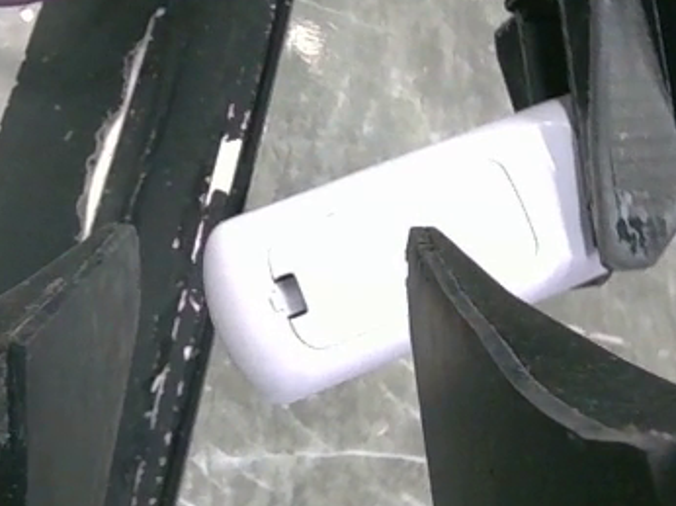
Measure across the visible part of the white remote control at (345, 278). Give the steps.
True span ≈ 9.0 cm
Edges: (217, 326), (577, 194)
Apparent span = √((577 − 217)² + (326 − 194)²) = 383 px
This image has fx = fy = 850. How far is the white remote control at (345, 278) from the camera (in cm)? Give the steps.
Distance from the camera = focal length × true span ÷ apparent span = 850 × 9.0 ÷ 383 = 20.0 cm
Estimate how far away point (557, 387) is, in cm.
7.8
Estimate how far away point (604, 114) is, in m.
0.20
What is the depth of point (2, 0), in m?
0.39
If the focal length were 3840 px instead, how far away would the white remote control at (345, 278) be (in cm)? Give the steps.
Distance from the camera = focal length × true span ÷ apparent span = 3840 × 9.0 ÷ 383 = 90.2 cm
